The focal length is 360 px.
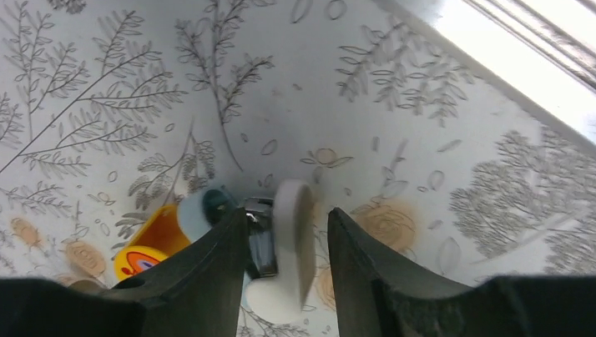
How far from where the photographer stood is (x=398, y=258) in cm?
9.1

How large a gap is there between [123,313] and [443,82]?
117 millimetres

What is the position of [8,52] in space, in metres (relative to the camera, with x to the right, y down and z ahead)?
(-0.125, -0.050, 0.152)

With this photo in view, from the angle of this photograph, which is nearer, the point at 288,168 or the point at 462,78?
the point at 462,78

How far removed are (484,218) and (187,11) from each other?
5.51 inches

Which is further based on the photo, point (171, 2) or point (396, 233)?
point (396, 233)

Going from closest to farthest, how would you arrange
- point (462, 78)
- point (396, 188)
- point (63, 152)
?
1. point (462, 78)
2. point (396, 188)
3. point (63, 152)

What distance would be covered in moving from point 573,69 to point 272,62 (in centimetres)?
9.8

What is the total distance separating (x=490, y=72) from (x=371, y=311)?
0.093m

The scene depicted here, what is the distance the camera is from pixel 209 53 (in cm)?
13.5

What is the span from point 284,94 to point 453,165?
0.070 metres

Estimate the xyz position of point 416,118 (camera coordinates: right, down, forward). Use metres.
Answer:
(0.043, -0.018, 0.132)

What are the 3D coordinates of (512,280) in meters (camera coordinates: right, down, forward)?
(0.020, 0.010, 0.033)

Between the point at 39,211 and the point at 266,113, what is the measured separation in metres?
0.154

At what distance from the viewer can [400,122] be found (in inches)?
5.27

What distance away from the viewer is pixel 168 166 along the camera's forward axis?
0.166 m

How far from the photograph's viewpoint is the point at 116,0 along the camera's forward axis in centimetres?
13.1

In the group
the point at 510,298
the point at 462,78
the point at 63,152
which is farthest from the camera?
the point at 63,152

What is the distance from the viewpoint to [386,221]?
0.157 m

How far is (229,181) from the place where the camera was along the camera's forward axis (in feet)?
0.535

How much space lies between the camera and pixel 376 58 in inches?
4.89

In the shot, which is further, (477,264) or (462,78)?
(477,264)

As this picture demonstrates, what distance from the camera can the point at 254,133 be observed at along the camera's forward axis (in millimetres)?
148
